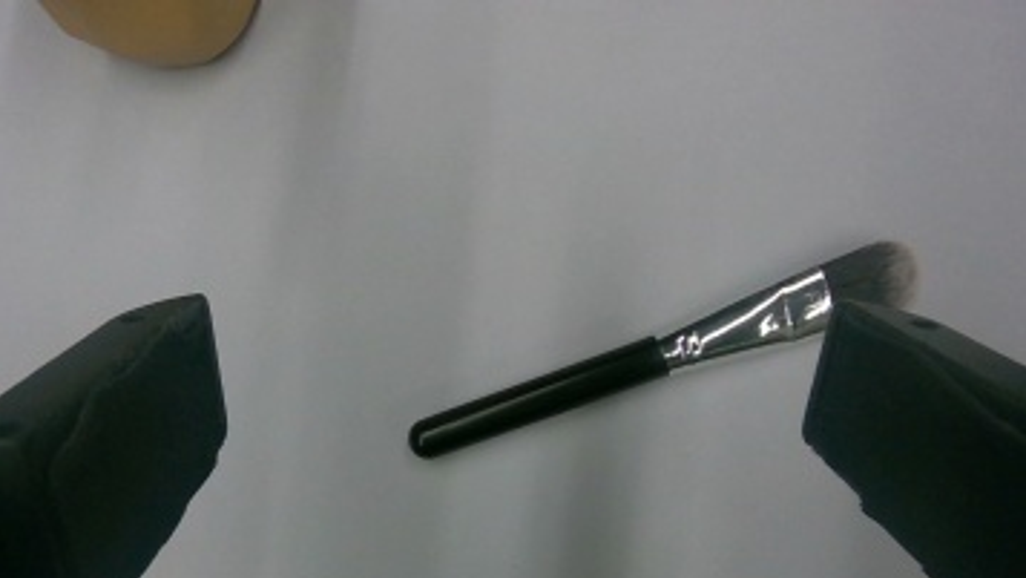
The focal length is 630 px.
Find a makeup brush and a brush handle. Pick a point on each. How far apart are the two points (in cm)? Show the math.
Makeup brush: at (783, 312), depth: about 17.0 cm
Brush handle: at (630, 366), depth: about 17.1 cm
Gap across the image: about 4.4 cm
Depth gap = 17.1 - 17.0 = 0.1 cm
Straight-line distance = sqrt(gap across the image^2 + depth gap^2) = sqrt(4.4^2 + 0.1^2) = 4.4 cm
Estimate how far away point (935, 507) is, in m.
0.063
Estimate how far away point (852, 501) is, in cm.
16.6
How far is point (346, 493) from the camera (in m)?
0.193
